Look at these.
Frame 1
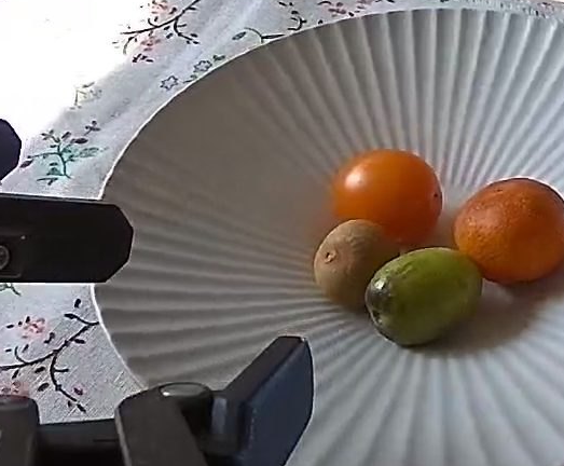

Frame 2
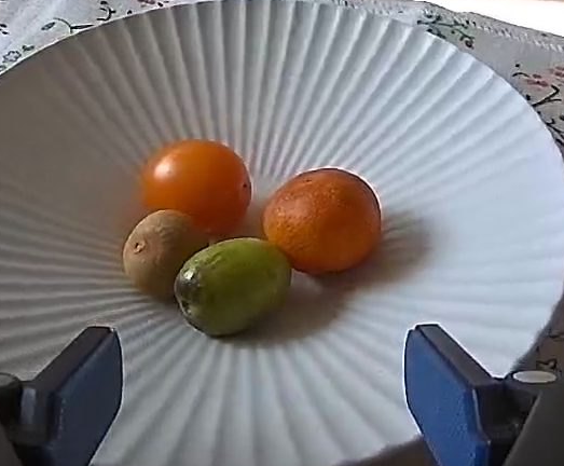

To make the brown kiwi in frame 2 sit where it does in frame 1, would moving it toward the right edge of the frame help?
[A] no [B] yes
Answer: [B] yes
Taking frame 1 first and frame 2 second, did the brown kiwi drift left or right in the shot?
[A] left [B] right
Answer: [A] left
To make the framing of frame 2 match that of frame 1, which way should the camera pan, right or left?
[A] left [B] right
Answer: [A] left
